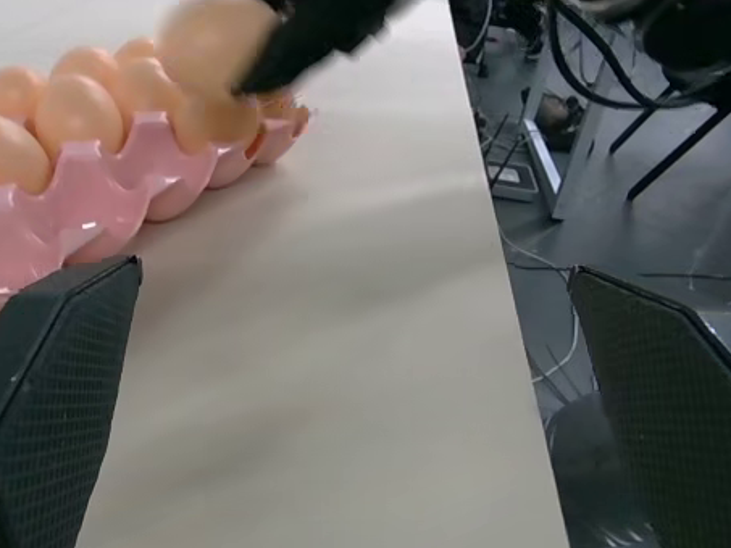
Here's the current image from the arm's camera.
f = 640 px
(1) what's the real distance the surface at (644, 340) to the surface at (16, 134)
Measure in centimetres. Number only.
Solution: 23.1
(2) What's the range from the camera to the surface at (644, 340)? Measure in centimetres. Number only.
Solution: 8.6
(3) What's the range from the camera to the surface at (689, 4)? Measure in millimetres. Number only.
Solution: 343
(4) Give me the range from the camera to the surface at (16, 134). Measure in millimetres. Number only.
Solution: 230
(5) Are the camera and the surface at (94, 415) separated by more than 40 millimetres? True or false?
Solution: true
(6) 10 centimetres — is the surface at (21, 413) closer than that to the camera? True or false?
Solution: true
